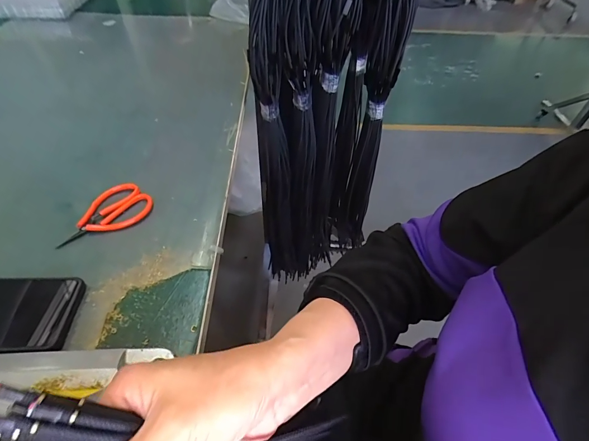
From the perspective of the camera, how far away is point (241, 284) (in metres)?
1.271

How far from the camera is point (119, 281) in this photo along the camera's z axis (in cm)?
36.6

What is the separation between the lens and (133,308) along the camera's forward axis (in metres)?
0.347

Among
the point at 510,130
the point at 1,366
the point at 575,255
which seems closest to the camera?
the point at 575,255

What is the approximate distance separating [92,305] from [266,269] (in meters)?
0.706

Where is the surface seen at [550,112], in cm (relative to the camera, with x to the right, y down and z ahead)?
(157.3, -66.4, 207.1)

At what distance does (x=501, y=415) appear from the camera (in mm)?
174

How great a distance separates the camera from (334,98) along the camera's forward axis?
1.985 ft

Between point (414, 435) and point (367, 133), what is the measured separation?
0.523m

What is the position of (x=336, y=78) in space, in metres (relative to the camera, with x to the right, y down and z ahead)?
(0.070, -0.239, 0.569)

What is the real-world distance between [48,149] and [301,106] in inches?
16.24

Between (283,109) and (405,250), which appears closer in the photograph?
(405,250)

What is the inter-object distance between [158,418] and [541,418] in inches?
6.95

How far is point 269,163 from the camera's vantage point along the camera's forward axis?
2.330 ft

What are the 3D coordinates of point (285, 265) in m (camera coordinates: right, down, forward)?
(-0.026, 0.129, 0.967)

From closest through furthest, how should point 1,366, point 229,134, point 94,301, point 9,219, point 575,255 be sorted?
point 575,255, point 1,366, point 94,301, point 9,219, point 229,134

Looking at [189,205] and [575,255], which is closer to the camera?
[575,255]

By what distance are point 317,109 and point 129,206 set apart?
0.372 m

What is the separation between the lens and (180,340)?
32.7 cm

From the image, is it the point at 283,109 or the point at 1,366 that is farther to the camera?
the point at 283,109

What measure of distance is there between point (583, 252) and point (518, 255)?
0.030 meters

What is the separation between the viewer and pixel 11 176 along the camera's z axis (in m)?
0.489

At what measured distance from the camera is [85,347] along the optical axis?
0.319 metres
